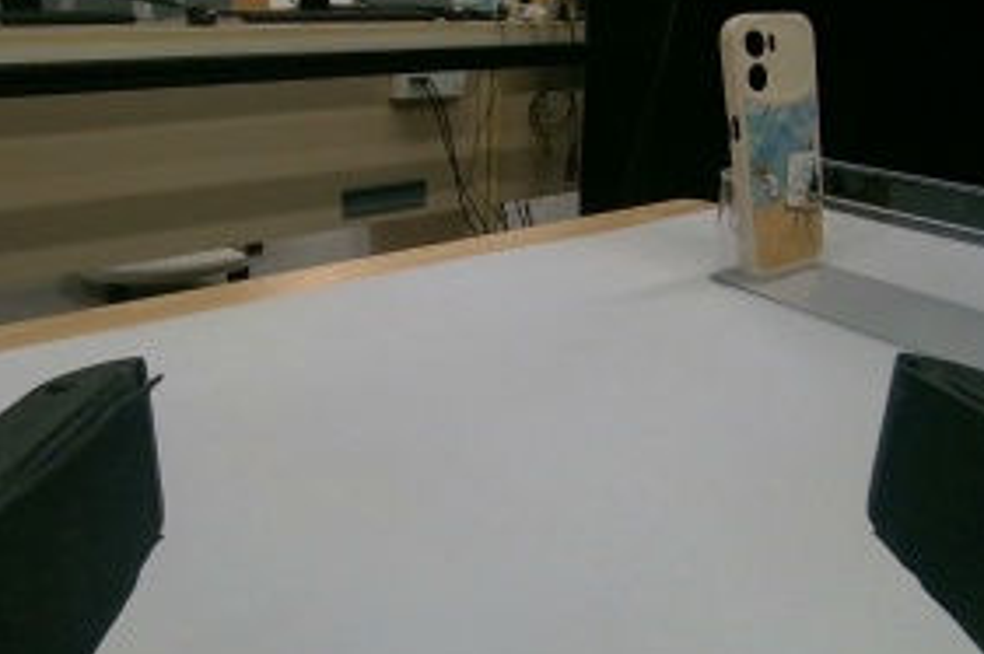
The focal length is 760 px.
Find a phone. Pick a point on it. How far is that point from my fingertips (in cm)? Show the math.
Where the fingertips would meet: pixel (498, 388), depth ~ 11.4 cm
Phone: pixel (768, 43), depth ~ 50.7 cm
Ahead = object depth - fingertip depth = 50.7 - 11.4 = 39.3 cm
Right of the fingertips ~ 21.5 cm
Down from the fingertips ~ -20.6 cm
Straight-line distance = sqrt(ahead**2 + right**2 + down**2) = sqrt(39.3**2 + 21.5**2 + (-20.6)**2) = 49.3 cm
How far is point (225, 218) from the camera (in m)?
1.542
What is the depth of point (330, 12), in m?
1.797
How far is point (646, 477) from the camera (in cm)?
30.3
